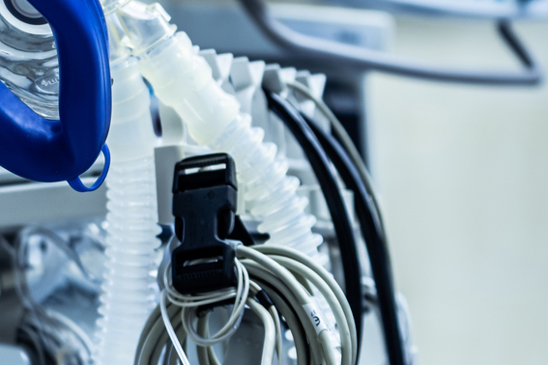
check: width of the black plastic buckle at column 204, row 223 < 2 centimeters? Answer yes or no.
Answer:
no
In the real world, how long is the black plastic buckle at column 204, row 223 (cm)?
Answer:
6.5 centimeters
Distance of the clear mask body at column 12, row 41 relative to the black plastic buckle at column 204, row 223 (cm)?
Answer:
12.6 centimeters
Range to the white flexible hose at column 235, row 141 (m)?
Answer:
0.816 meters
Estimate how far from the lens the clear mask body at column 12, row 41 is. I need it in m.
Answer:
0.739 meters
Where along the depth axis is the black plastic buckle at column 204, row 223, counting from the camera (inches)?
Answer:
30.3 inches
